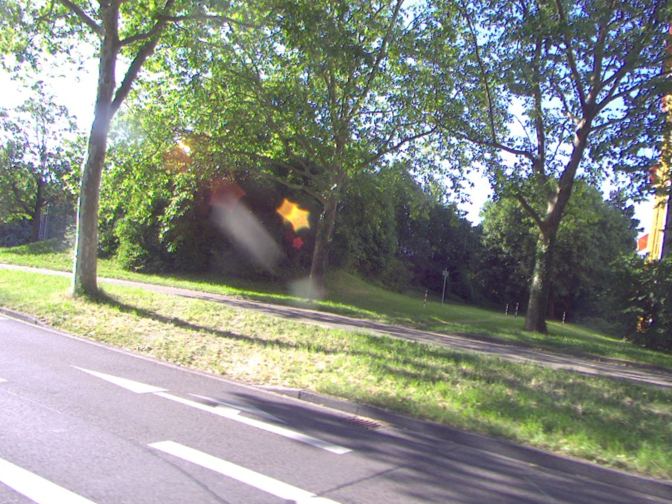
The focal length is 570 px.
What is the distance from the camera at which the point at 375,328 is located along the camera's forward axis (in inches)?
624

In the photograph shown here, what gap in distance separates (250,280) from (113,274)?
6578 mm

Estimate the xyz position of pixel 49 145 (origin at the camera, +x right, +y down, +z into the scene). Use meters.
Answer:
(-22.22, -7.86, 46.62)

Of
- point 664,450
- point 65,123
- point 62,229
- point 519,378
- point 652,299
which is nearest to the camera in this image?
point 664,450

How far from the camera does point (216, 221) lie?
3020cm

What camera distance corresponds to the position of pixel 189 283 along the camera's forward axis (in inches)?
1040

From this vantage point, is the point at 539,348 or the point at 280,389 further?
the point at 539,348

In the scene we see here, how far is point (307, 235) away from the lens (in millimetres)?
31753

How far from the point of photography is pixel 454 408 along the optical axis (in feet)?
24.7

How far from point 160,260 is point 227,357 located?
19612mm

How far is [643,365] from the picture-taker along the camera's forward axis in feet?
44.2

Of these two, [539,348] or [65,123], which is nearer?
[539,348]

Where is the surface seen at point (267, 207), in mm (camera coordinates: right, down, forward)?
(-3547, -2230, 30363)

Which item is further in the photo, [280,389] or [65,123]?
[65,123]

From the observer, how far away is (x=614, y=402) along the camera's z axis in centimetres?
813

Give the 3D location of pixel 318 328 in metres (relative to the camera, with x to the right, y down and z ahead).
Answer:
(-0.42, 1.82, 13.98)

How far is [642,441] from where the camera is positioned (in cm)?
642

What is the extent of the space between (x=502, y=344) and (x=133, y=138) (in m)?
15.4

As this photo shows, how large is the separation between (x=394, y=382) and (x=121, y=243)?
24785 mm

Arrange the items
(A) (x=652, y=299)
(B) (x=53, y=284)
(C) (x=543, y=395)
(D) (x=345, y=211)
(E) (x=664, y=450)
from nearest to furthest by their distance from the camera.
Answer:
(E) (x=664, y=450), (C) (x=543, y=395), (A) (x=652, y=299), (B) (x=53, y=284), (D) (x=345, y=211)

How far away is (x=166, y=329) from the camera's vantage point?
12.9 metres

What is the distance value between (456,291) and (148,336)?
5721 centimetres

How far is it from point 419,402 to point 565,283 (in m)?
43.1
